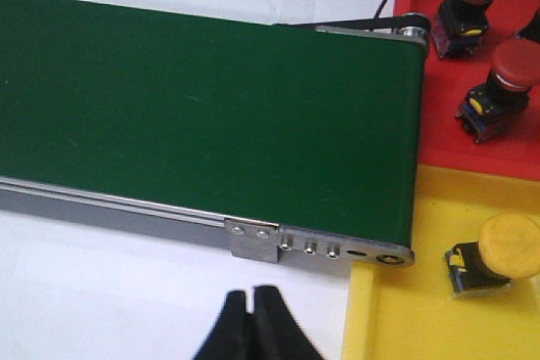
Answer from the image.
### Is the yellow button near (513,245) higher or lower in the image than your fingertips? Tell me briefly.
The yellow button near (513,245) is higher in the image.

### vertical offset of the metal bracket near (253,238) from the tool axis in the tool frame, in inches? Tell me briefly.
It's 2.8 in down.

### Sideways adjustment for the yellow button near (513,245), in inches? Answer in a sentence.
Lining my fingers up with the yellow button near (513,245) takes a sideways move of 5.6 in to the right.

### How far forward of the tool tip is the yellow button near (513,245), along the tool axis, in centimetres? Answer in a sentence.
Moving straight along its axis, the tool tip reaches the level of the yellow button near (513,245) after 15.6 cm.

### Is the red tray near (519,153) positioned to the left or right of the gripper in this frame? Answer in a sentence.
The red tray near (519,153) is positioned to the gripper's right.

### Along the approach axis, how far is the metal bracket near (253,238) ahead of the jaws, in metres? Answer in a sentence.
In the gripper's forward direction, the gap from the tips to the metal bracket near (253,238) measures 0.192 m.

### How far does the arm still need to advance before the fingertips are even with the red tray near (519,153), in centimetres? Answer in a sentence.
Ignoring sideways offset, the red tray near (519,153) is ahead of the fingertips along the tool axis by 27.5 cm.

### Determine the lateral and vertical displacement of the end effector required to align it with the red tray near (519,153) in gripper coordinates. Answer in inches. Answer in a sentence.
The gripper should go 7.9 in to the right and 1.5 in down.

